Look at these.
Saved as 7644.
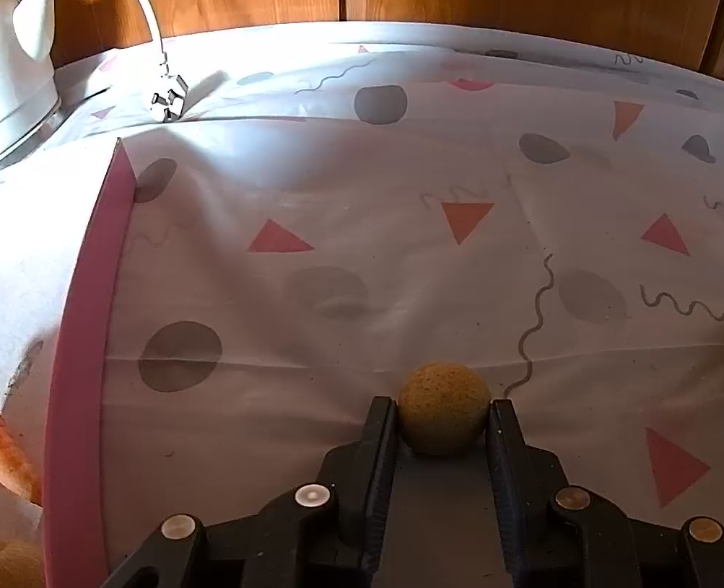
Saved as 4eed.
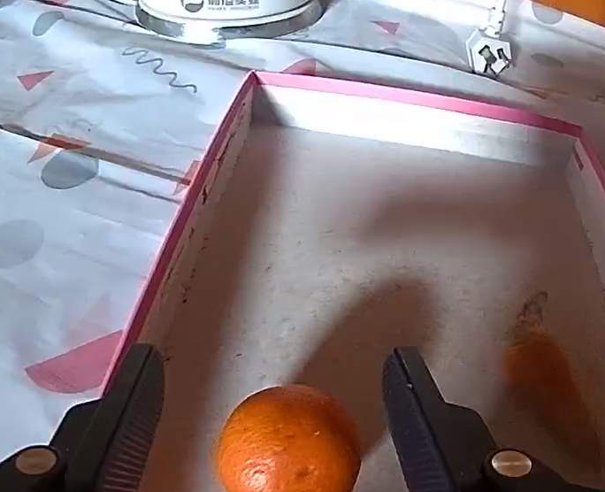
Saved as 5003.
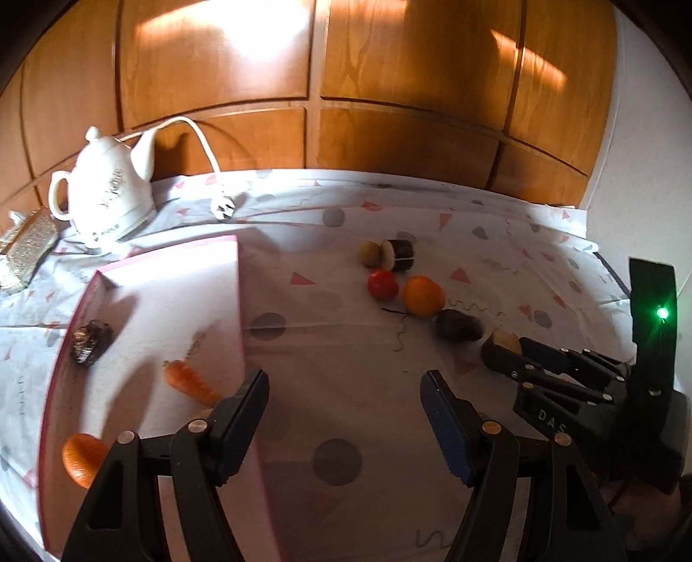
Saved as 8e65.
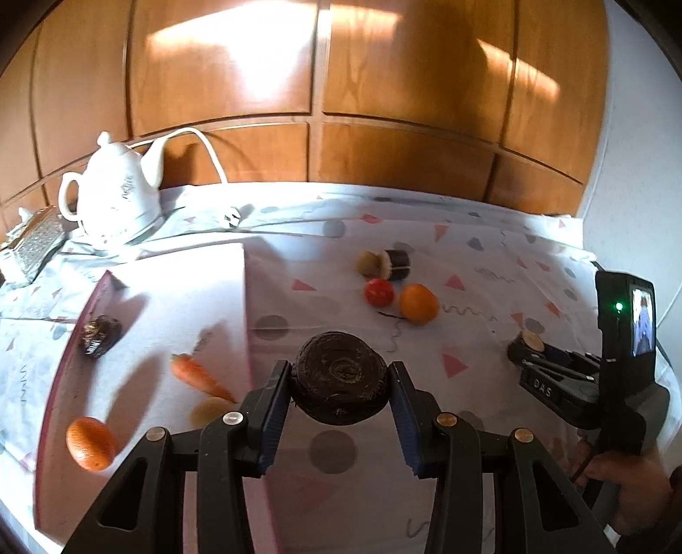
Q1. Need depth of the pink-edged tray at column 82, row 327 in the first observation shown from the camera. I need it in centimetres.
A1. Around 12.3 cm

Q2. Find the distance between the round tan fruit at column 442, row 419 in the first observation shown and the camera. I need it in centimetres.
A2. Around 10.8 cm

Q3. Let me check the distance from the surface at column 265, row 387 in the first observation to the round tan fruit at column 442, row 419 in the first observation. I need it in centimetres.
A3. Around 5.6 cm

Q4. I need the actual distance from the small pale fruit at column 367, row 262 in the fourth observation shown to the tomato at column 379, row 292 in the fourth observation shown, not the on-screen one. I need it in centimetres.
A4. Around 5.4 cm

